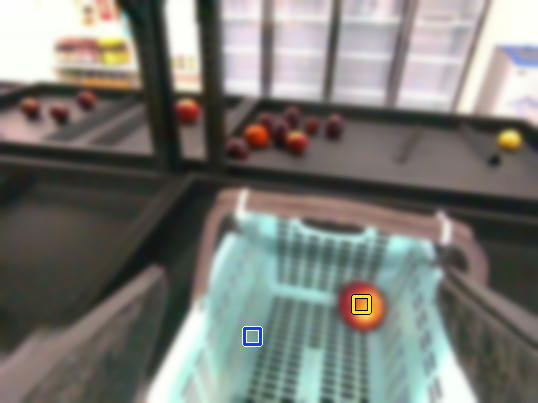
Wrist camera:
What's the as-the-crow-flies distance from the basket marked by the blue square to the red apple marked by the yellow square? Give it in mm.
About 183 mm
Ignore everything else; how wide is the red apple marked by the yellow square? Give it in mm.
About 76 mm
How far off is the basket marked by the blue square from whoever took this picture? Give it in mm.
About 541 mm
